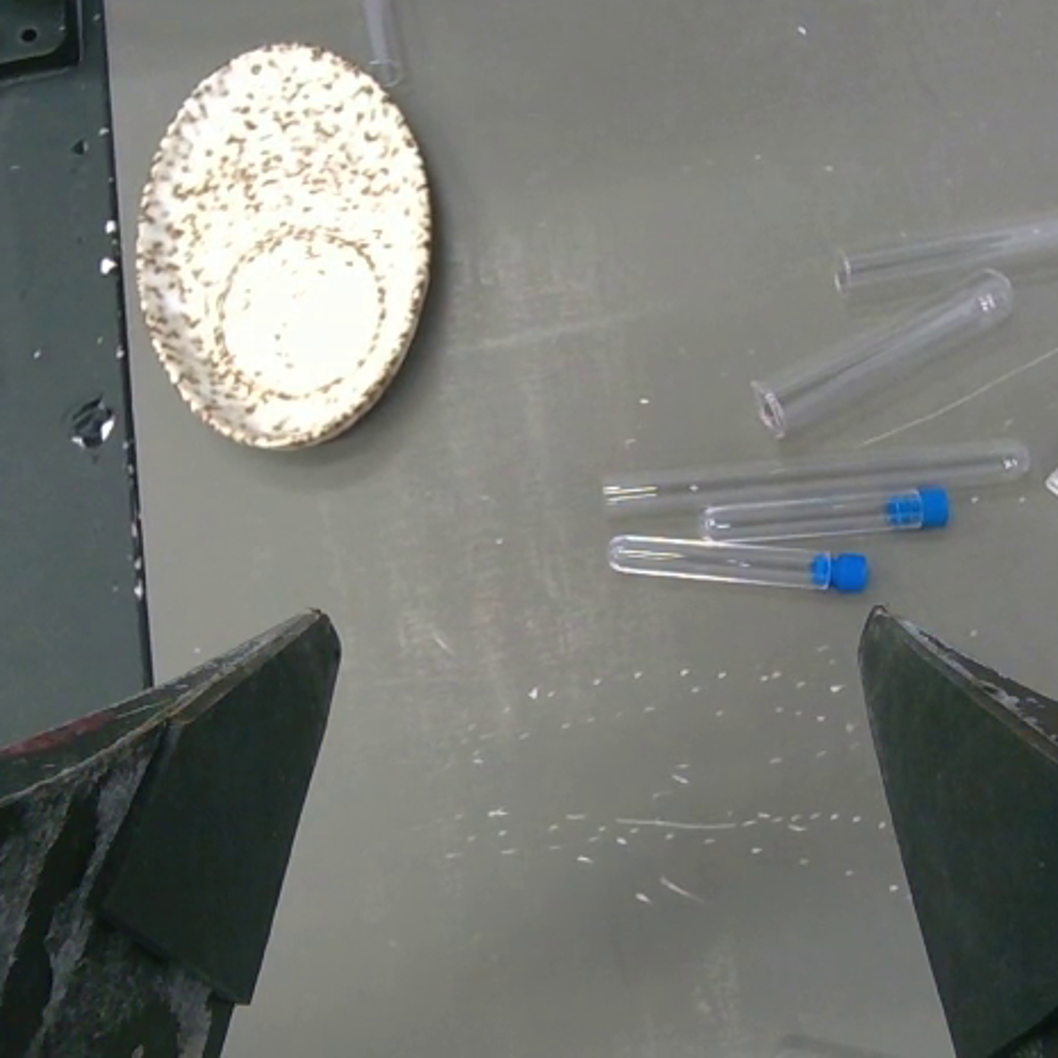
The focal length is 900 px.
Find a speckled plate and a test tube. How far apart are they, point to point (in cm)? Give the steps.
Speckled plate: pixel (287, 210), depth ~ 34.5 cm
Test tube: pixel (838, 376), depth ~ 32.4 cm
Gap across the image ~ 22.0 cm
Depth gap = 34.5 - 32.4 = 2.1 cm
Total distance = sqrt(gap across the image**2 + depth gap**2) = sqrt(22.0**2 + 2.1**2) = 22.1 cm
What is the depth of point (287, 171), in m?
0.35
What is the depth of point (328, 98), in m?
0.35
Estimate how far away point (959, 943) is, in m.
0.11
